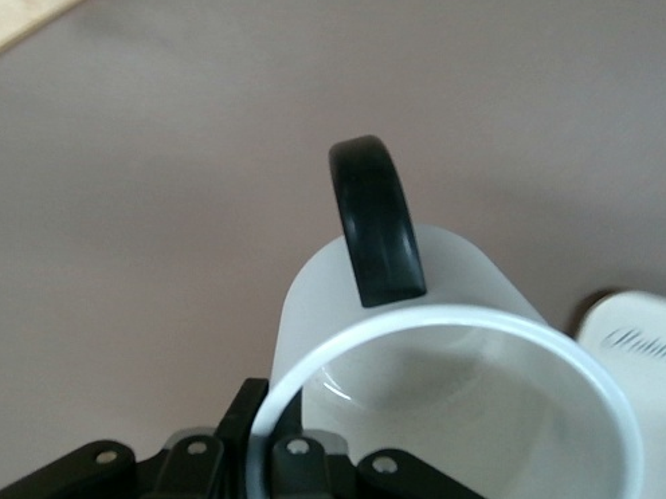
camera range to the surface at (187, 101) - 445 mm
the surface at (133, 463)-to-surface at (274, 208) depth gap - 358 mm
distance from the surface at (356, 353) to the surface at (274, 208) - 275 mm
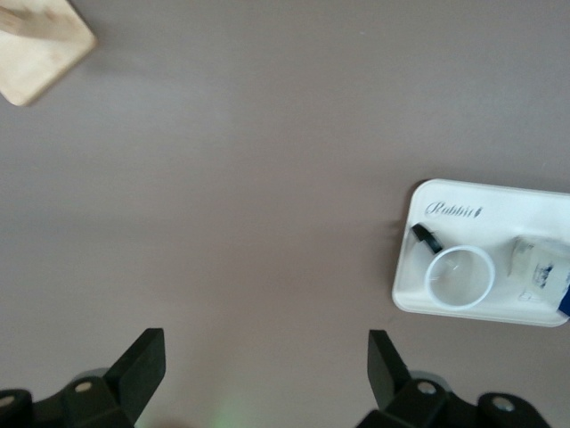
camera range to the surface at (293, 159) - 526 mm
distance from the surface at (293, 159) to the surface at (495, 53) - 325 mm
